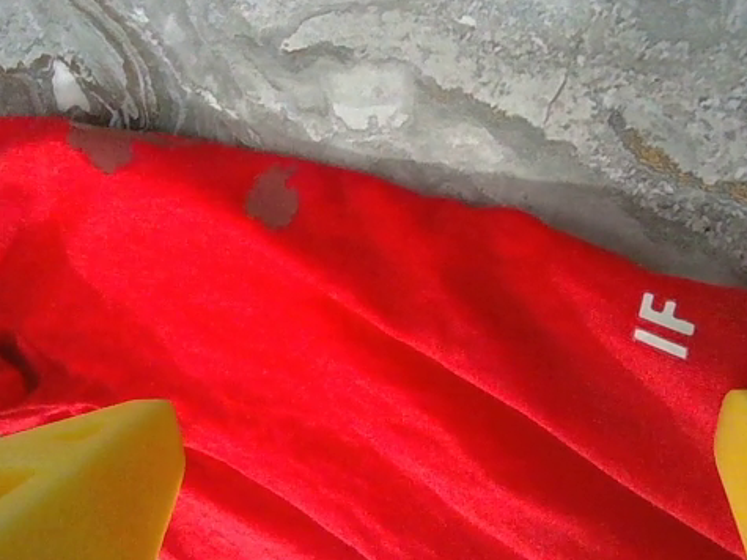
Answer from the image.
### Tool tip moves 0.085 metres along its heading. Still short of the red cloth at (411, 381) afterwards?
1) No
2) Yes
1)

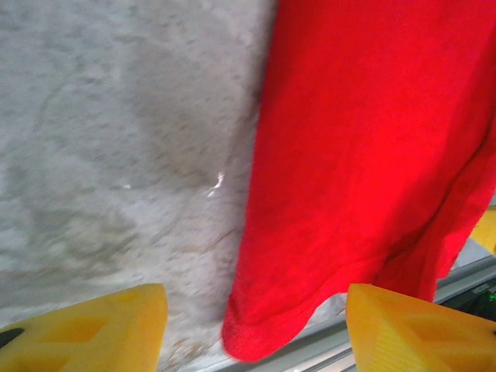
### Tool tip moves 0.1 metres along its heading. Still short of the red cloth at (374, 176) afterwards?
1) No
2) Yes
1)

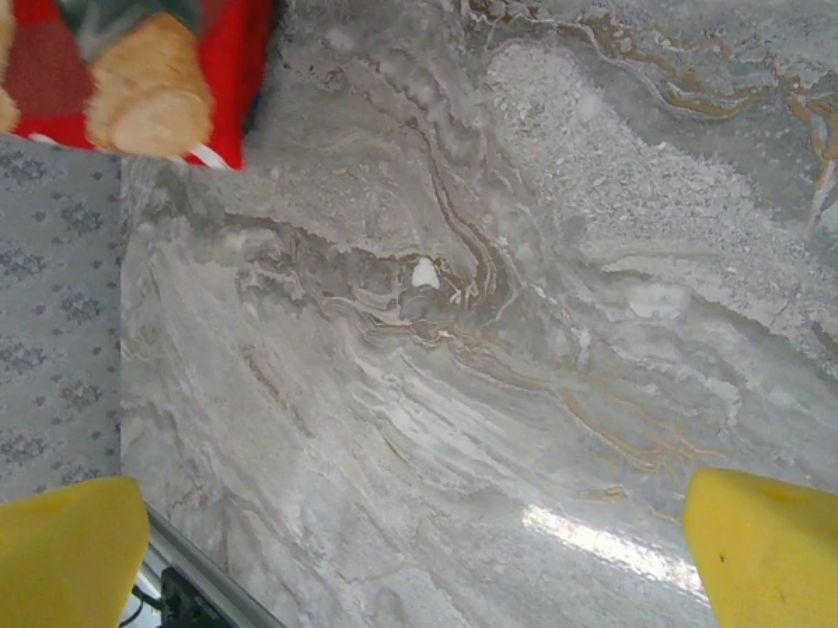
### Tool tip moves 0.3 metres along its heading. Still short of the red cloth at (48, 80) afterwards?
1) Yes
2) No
2)

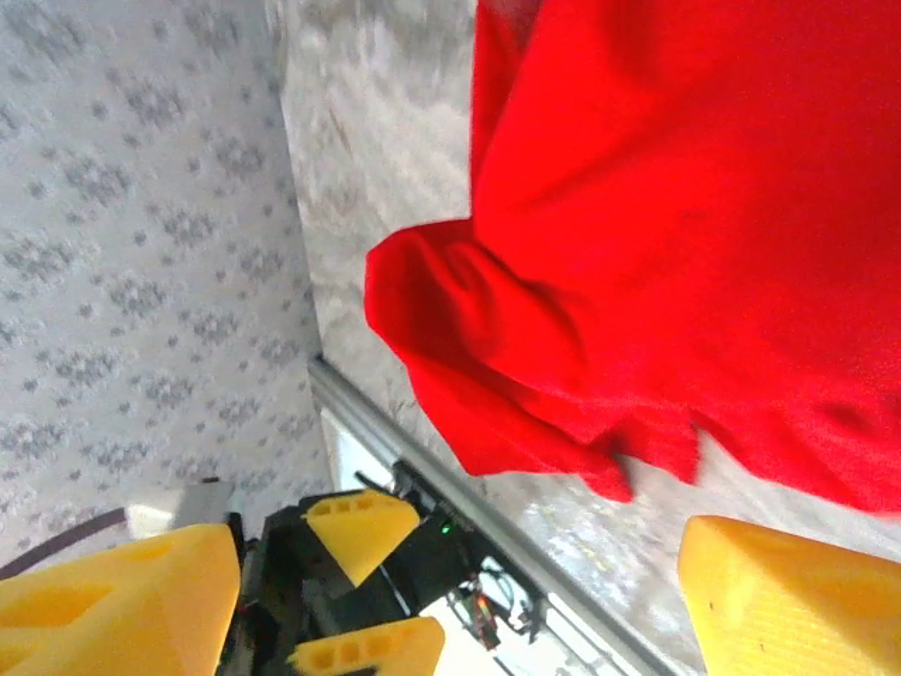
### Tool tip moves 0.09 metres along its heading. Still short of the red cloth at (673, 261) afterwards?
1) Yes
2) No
2)

